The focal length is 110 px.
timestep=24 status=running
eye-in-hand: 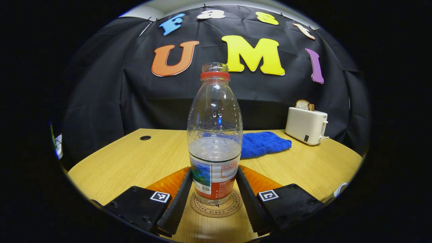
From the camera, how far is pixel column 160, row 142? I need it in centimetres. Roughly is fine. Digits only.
36

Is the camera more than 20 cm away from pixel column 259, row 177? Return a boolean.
false

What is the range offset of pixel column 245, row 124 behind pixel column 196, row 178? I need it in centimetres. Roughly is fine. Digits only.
40

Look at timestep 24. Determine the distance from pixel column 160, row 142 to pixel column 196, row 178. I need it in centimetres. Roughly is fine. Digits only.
31

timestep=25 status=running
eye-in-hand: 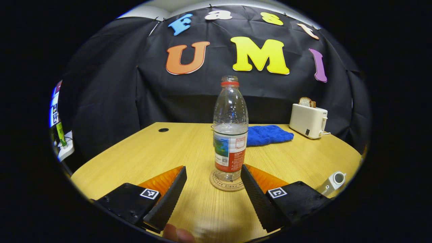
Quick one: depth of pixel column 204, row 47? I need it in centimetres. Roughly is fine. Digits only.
50

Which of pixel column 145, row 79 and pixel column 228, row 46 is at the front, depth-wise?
pixel column 228, row 46

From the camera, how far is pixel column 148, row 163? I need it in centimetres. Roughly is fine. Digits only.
23

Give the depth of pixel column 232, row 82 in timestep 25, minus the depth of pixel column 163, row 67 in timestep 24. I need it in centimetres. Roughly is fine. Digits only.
-32

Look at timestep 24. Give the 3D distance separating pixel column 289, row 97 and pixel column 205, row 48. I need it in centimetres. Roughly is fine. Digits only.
54

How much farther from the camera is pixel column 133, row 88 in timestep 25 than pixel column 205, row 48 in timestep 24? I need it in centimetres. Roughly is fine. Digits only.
12

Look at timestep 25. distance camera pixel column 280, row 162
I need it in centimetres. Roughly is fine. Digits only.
24

